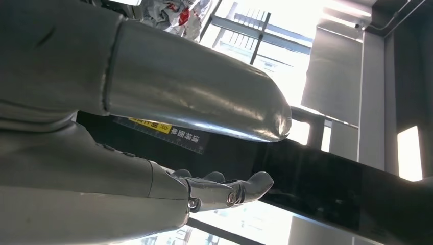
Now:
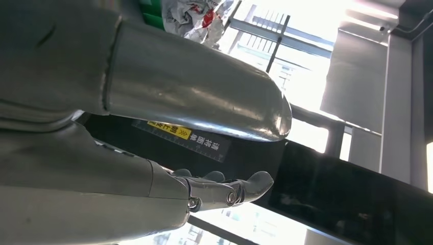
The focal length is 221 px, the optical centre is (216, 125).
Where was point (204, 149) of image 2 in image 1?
[184, 142]
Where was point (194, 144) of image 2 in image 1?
[175, 138]
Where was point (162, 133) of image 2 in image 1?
[143, 128]
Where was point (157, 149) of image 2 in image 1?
[138, 144]
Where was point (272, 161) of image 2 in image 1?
[250, 151]
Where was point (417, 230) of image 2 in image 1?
[379, 208]
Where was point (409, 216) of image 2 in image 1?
[373, 195]
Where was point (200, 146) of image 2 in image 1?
[180, 139]
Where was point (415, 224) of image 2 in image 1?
[378, 203]
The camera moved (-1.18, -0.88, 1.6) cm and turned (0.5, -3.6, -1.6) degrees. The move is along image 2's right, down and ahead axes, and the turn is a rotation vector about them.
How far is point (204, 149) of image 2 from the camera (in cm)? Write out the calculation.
Same point in image 1: (184, 142)
Lens distortion: small
Without the rotation = (184, 142) rotated by (-0.5, 3.6, 1.6) degrees = (198, 143)
Parallax in x = 198 - 204 = -6 px, too small to triangulate
Depth by eye: about 41.4 cm
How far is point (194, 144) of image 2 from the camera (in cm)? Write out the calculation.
Same point in image 1: (175, 138)
Lens distortion: small
Without the rotation = (175, 138) rotated by (-0.5, 3.6, 1.6) degrees = (189, 139)
Parallax in x = 189 - 194 = -5 px, too small to triangulate
Depth by eye: about 41.9 cm
